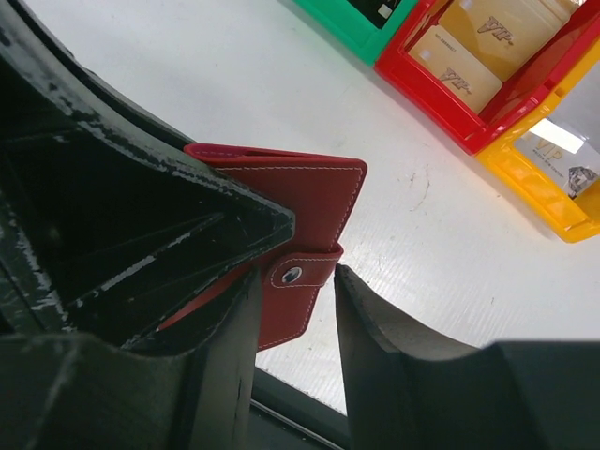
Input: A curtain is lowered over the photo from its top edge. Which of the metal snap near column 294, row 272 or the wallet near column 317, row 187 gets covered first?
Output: the wallet
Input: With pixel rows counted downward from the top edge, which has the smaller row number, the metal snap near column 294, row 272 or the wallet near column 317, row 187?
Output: the wallet
